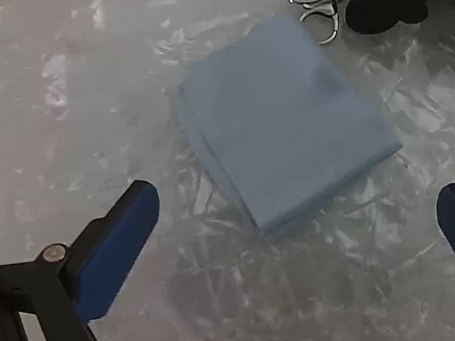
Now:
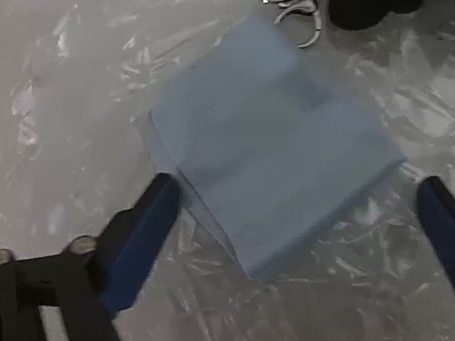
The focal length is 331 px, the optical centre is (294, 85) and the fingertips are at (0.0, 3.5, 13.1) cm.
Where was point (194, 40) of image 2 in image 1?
[225, 27]
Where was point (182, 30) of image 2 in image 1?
[215, 18]
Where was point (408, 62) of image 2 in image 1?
[409, 66]
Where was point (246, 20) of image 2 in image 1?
[274, 15]
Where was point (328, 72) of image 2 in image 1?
[341, 68]
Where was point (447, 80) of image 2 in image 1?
[442, 85]
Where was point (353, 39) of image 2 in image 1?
[365, 41]
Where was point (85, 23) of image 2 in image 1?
[123, 1]
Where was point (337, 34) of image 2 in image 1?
[351, 36]
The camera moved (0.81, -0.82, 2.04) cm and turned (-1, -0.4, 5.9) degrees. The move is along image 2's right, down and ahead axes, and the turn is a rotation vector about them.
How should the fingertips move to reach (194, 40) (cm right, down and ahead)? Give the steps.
Match in image 1: (225, 27)
Lens distortion: too large to triangulate
Depth by eye ≈ 14.2 cm
Right of the camera ≈ -4.5 cm
Down from the camera ≈ -2.1 cm
From the fingertips = (right, down, depth) - fingertips = (-4.5, -2.1, 14.2) - (0.0, 3.5, 13.1) = (-4.5, -5.6, 1.1) cm
Is that point where the fingertips would close? no
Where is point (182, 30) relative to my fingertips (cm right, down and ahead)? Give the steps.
Match in image 1: (215, 18)
Lens distortion: too large to triangulate
Depth by eye ≈ 14.4 cm
Right of the camera ≈ -5.1 cm
Down from the camera ≈ -2.5 cm
From the fingertips = (right, down, depth) - fingertips = (-5.1, -2.5, 14.4) - (0.0, 3.5, 13.1) = (-5.1, -6.0, 1.3) cm
Is that point where the fingertips would close? no
